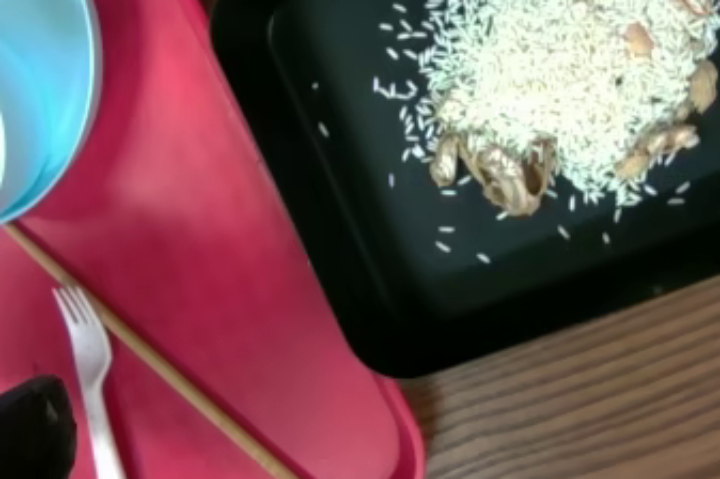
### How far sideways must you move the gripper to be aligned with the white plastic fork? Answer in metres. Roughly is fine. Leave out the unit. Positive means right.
-0.17

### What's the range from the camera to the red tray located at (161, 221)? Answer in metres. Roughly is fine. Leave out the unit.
0.35

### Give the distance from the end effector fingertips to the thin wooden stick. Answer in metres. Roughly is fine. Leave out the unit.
0.31

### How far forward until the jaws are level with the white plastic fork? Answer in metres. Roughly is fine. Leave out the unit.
0.23

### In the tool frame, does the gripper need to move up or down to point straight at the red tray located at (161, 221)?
down

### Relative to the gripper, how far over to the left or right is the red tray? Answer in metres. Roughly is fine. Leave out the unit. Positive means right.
-0.13

